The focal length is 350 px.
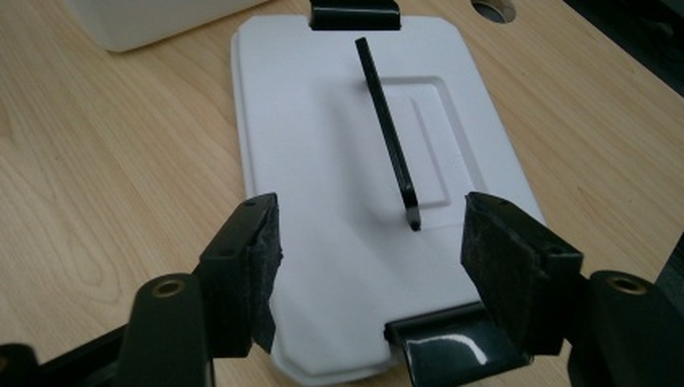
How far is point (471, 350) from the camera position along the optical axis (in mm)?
166

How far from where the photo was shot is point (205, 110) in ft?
0.77

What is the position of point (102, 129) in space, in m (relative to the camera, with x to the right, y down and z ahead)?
(-0.148, -0.039, 0.216)

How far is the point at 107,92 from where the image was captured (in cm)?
22.6

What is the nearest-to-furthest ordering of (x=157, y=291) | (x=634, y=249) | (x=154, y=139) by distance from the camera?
1. (x=157, y=291)
2. (x=154, y=139)
3. (x=634, y=249)

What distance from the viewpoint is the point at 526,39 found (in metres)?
0.33

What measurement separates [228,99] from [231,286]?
0.20 meters

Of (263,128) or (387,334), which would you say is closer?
(387,334)

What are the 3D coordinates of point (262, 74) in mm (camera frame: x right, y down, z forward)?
(-50, -75, 222)

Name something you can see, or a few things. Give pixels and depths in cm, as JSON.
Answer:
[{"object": "black latch", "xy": [452, 337], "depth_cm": 16.7}]

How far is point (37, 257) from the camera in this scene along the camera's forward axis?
0.595 ft

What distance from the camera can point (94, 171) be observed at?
20.5 cm

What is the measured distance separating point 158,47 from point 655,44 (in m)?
2.02

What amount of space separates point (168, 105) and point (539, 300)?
23.7 cm

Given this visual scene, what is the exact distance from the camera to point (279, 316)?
166 millimetres

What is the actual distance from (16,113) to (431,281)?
262 millimetres

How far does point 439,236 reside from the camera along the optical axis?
199mm

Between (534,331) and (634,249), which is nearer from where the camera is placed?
(534,331)
